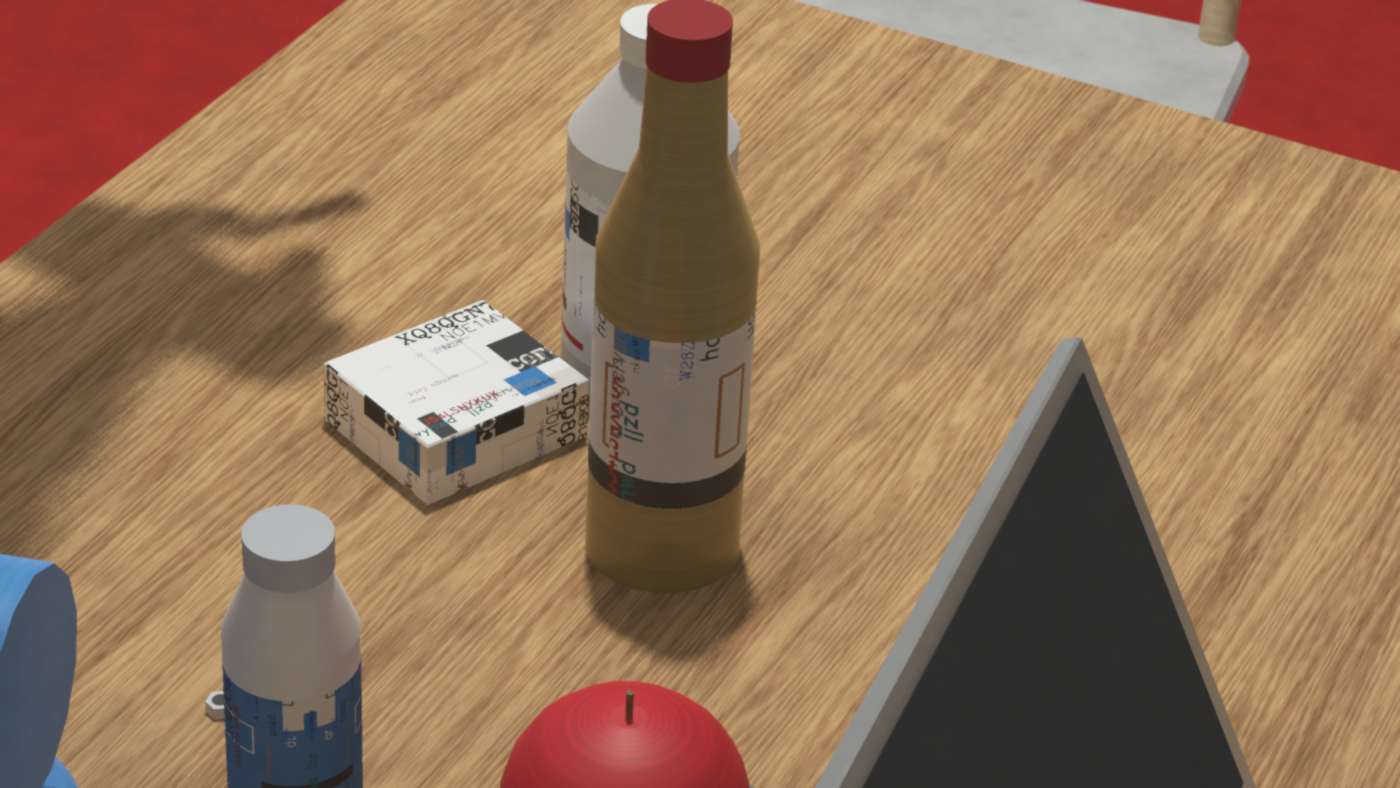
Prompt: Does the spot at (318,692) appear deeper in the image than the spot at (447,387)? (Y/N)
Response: N

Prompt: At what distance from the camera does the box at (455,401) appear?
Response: 4.3 feet

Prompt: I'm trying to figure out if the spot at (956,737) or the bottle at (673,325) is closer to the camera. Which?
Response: the spot at (956,737)

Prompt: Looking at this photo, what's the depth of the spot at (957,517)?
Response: 4.3 feet

